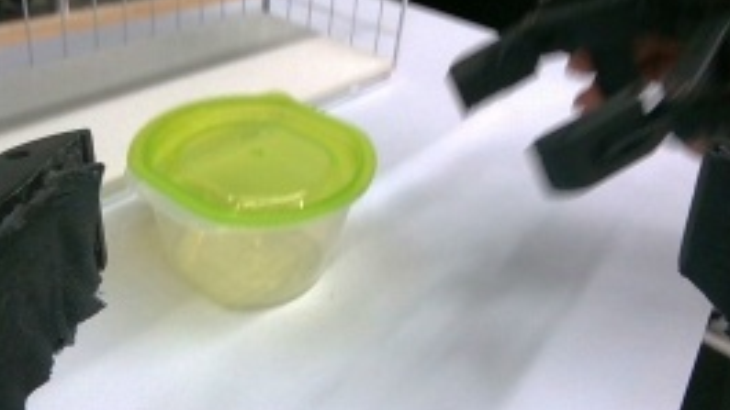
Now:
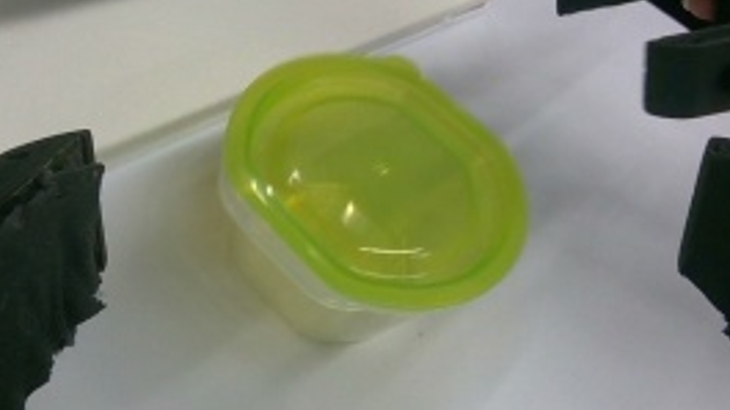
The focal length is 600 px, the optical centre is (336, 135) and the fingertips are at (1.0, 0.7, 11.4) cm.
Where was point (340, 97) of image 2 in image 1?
[223, 124]
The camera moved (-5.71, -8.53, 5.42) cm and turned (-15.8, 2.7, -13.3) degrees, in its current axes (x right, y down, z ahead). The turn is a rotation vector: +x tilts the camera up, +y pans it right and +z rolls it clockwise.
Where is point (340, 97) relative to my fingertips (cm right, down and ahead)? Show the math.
Same point in image 1: (223, 124)
Lens distortion: small
Corrected for the turn = (223, 124) rotated by (15.8, -2.7, 13.3) degrees = (213, -78)
Shift in y = -78 - 97 = -175 px
Pixels from centre = -78 - 135 = -213 px
Depth = (focal length * move down - pixels from centre * move ahead) / shift = (600 * (-8.53) - (-213) * 5.42) / (-175) = (-5118 - (-1154.46)) / (-175) = -3963.54 / (-175) = 22.6 cm
Right of the camera = (x - centre x) * depth / focal length = (340 - 336) * 22.6 / 600 = 0.2 cm
Down from the camera = (y - centre y) * depth / focal length = (97 - 135) * 22.6 / 600 = -1.4 cm
From the fingertips = (right, down, depth) - fingertips = (0.2, -1.4, 22.6) - (1.0, 0.7, 11.4) = (-0.8, -2.1, 11.2) cm
Is that point where the fingertips would close? no
